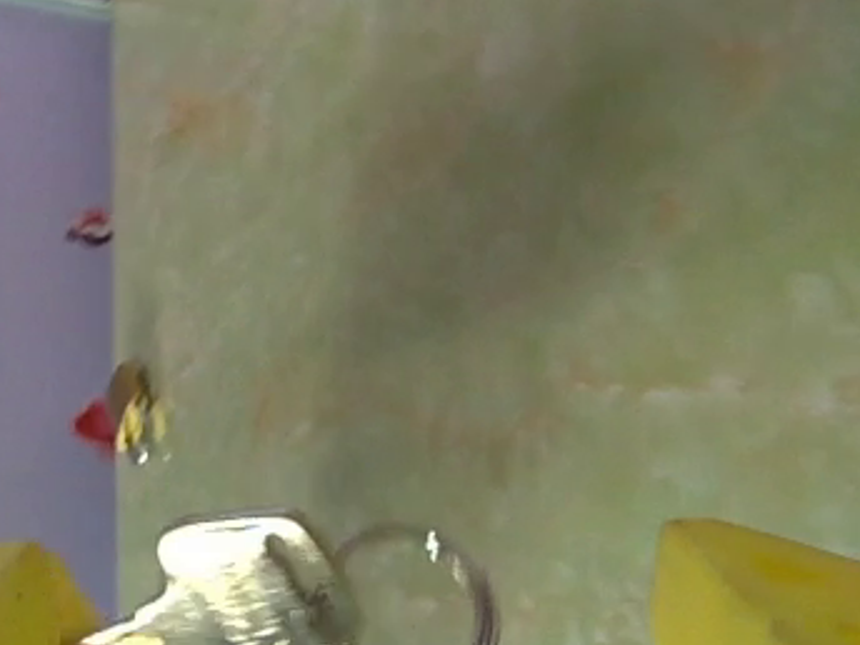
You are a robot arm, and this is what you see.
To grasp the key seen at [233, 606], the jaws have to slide left.
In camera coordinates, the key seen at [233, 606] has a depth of 11.4 cm.
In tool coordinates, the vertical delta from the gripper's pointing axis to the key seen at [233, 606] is 1.9 cm down.
